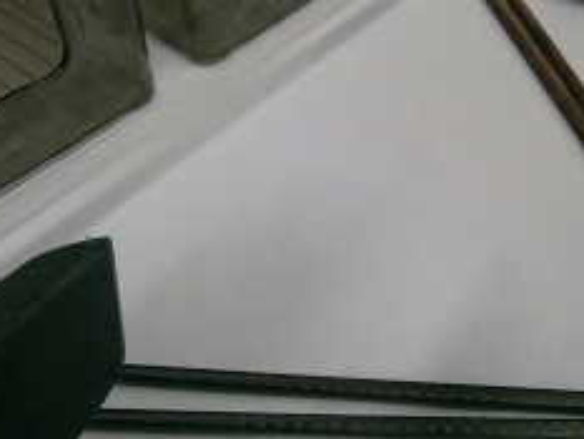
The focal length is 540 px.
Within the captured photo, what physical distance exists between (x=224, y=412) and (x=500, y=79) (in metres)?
0.184

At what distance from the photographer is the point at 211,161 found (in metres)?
0.203

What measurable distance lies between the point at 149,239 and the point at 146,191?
21mm

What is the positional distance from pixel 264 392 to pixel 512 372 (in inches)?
2.84

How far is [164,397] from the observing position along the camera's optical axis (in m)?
0.150

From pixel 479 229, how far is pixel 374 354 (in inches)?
2.44

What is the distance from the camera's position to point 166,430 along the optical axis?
0.144 meters

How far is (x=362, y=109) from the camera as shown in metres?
0.223

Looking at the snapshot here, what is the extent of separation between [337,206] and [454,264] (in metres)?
0.045

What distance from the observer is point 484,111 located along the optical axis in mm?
223

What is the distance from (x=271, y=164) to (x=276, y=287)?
0.172 ft

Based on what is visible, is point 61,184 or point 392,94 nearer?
point 61,184

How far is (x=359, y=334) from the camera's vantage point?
161 mm

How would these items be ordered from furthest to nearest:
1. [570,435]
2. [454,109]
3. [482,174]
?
[454,109] > [482,174] > [570,435]

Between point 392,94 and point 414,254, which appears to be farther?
point 392,94

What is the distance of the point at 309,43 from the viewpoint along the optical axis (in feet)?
0.815

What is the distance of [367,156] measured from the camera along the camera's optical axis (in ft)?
0.676

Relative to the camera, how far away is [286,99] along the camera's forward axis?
8.86 inches

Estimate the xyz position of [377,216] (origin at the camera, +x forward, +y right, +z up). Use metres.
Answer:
(0.188, 0.030, 0.001)

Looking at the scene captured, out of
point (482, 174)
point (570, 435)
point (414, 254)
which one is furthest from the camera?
point (482, 174)

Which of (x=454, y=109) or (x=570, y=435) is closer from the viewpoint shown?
(x=570, y=435)

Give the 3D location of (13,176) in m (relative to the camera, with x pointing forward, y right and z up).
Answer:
(0.191, -0.094, 0.014)

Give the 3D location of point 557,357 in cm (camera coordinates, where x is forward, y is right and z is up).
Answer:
(15.7, 8.0, -4.2)
